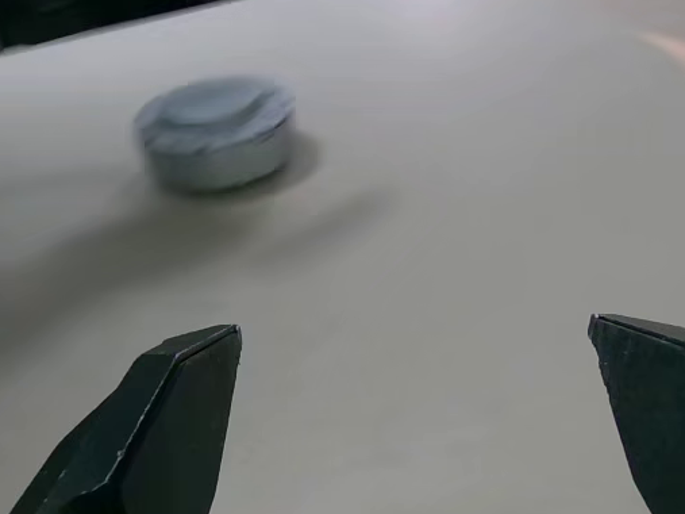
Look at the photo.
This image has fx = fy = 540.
Query: distance camera the motor housing located at 219,161
(Unit: cm) Just the number.
Result: 28.4
Query: How far into the scene is the lid located at 214,103, counting from the camera in cm? Just the number.
Result: 30.0
Query: In terms of depth, which comes first from the camera: the point at 203,336 or the point at 193,145?
Result: point at 203,336
Query: How do the point at 165,196 and the point at 214,425 compare, which is closer to the camera?
Result: point at 214,425
Query: The point at 165,196 to the lid located at 214,103, how far in cm? Just the number.
Result: 5.8
